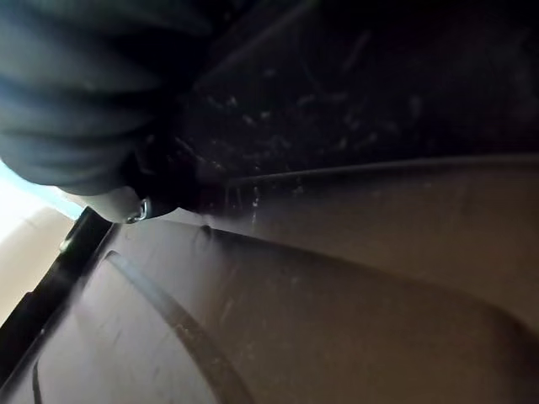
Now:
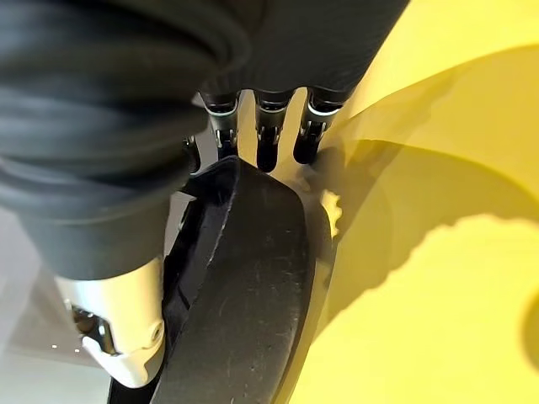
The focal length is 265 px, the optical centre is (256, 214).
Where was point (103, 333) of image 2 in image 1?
moved
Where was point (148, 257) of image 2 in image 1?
on the gripper
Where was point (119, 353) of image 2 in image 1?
moved
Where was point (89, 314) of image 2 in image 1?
moved
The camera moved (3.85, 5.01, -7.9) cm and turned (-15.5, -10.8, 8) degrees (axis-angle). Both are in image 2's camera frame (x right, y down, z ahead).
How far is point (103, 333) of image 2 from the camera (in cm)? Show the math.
Same point in image 1: it moved, so can't triangulate
Depth: about 7.5 cm
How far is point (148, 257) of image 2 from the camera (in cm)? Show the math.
Same point in image 1: it moves with the camera, so can't triangulate
Depth: about 6.9 cm
